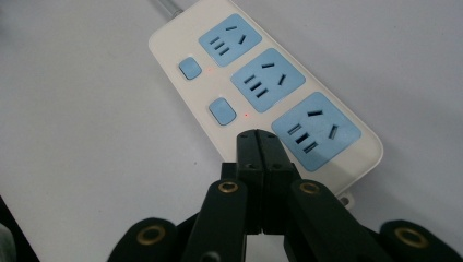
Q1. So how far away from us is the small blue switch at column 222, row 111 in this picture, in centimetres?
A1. 14

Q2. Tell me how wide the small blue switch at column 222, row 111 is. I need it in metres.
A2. 0.01

